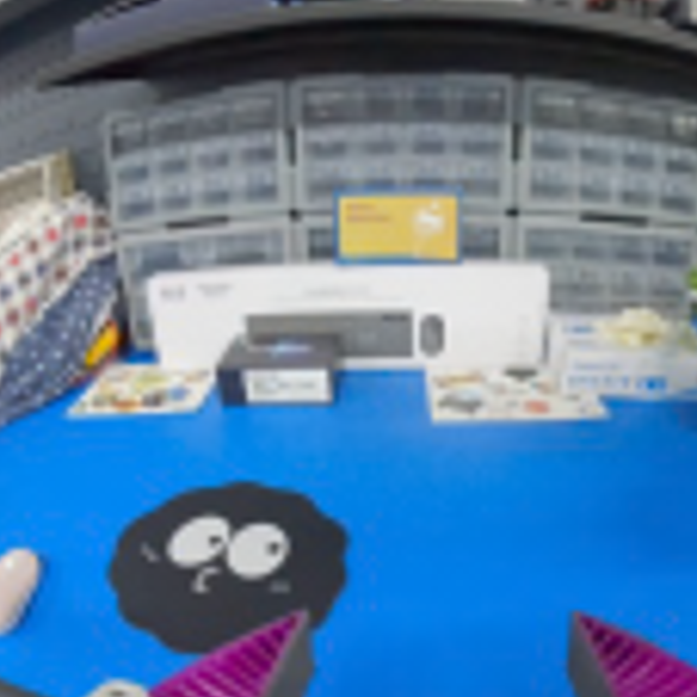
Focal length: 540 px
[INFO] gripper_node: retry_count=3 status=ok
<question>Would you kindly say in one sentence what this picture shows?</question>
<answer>It shows a blue work surface with a dark cartoon-faced mat, several boxes and cards, and a wall of small clear drawers behind them.</answer>
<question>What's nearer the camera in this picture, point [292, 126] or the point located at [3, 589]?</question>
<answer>Closer: the point located at [3, 589]</answer>
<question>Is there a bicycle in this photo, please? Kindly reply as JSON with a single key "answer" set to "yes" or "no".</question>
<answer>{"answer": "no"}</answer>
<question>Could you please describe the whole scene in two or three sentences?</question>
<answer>A bright blue tabletop holds a dark, wavy-edged round mat with a cartoon face, and the purple and grey tips of a gripper show at the bottom edge. Towards the back are a long white box picturing a keyboard and mouse, a small dark box, and some cards with pictures on them. Behind these stand grey storage units with many small clear drawers, with patterned fabric on the left.</answer>
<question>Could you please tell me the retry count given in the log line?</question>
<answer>The retry count is 3.</answer>
